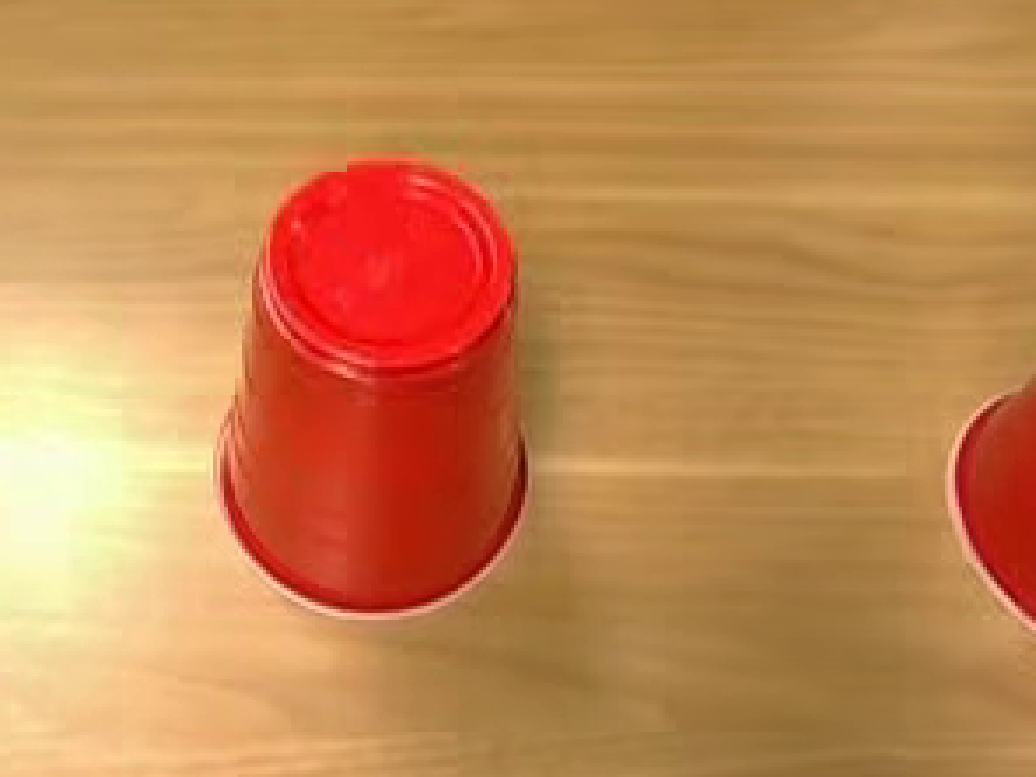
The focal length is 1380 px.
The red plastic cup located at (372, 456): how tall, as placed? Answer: It stands 11.2cm high.
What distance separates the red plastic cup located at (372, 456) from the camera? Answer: Looks like 33.7cm.
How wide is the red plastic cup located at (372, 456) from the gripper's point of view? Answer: I'd say 7.0cm.
